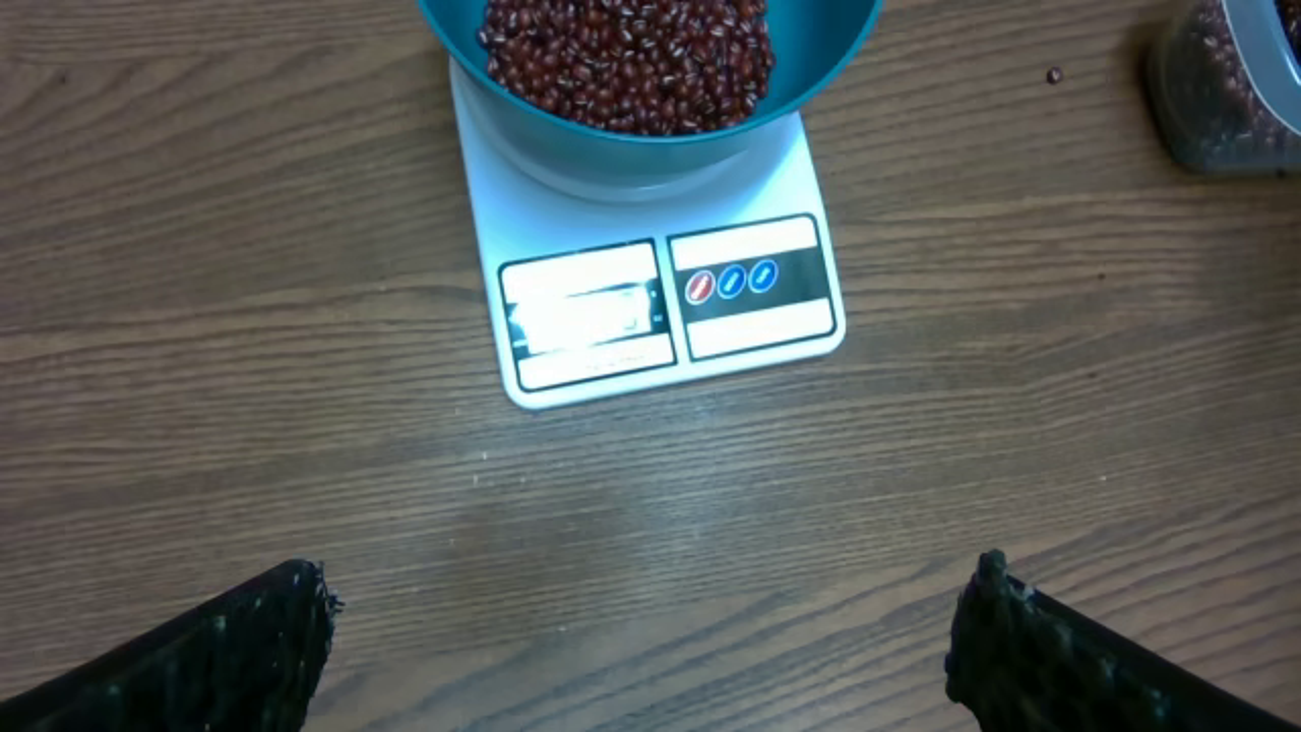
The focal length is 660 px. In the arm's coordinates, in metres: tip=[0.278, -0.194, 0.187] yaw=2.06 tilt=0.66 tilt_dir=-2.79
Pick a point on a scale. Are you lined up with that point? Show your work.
Scale: pixel (673, 306)
Where the gripper would land if lowered straight down: (601, 531)
Offset right in the image: about 0.028 m
Offset up in the image: about 0.096 m
Image right, in the arm's axes = (cos(yaw), sin(yaw)) = (cos(2.06), sin(2.06)) = (-0.470, 0.883)
Image up, in the arm's axes = (-sin(yaw), cos(yaw)) = (-0.883, -0.470)
Move = offset right * image right + offset up * image up = 0.028 * (-0.470, 0.883) + 0.096 * (-0.883, -0.470) = (-0.098, -0.020) m
Goal = tip + move = (0.278, -0.194) + (-0.098, -0.020) = (0.180, -0.214) m
Distance to move = sqrt((-0.098)^2 + (-0.020)^2) = 0.100 m
Lined up (within 0.02 m)? 0.100 >= 0.02, so no
